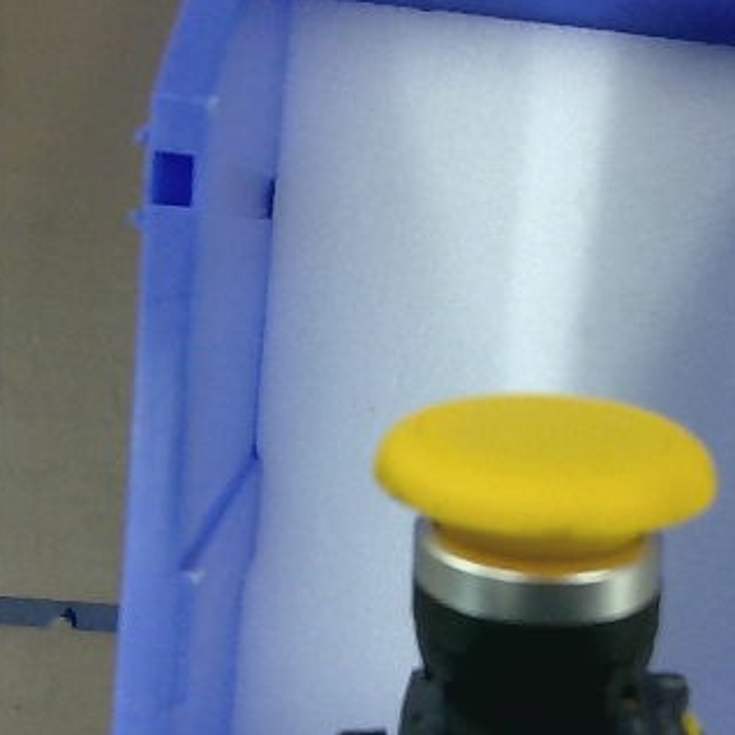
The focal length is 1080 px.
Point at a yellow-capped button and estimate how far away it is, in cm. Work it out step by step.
Position in the image: (546, 479)
Edges: (380, 478), (715, 478)
Span in the image = 715 − 380 = 335 px
True span ≈ 4.4 cm
Distance = focal length × true span ÷ span in the image = 1080 × 4.4 ÷ 335 = 14.2 cm
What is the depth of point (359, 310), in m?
0.31
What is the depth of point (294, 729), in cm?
32.7
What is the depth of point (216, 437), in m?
0.27
